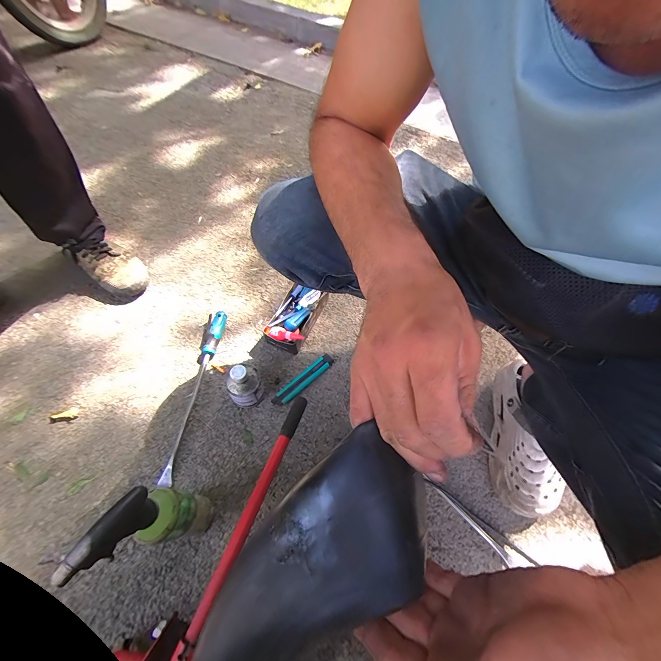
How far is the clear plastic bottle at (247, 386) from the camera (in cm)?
58.4
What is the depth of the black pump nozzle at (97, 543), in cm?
30.5
